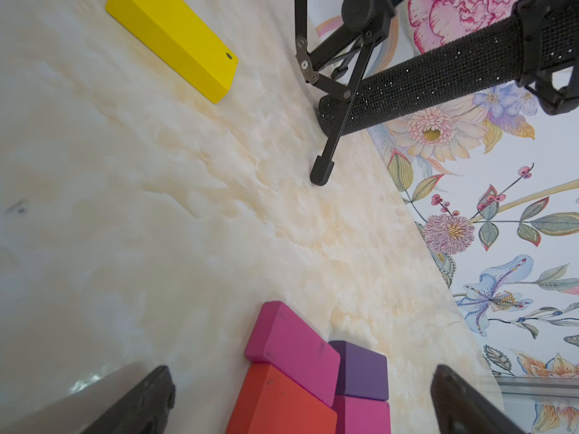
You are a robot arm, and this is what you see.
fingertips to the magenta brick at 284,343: 42 mm
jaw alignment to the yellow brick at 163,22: 68 mm to the left and 114 mm up
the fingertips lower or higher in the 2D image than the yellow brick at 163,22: lower
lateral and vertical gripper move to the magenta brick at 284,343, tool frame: 10 mm to the left and 21 mm down
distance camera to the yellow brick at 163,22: 129 mm
